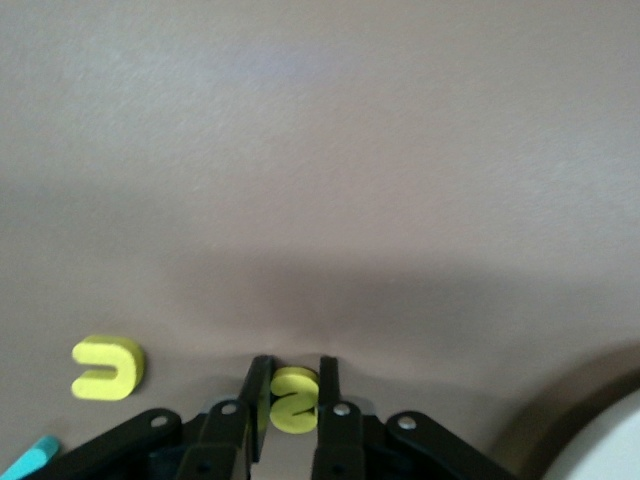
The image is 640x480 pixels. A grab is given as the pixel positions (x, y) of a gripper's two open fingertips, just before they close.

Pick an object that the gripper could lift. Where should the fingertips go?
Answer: [[52, 359], [171, 373]]

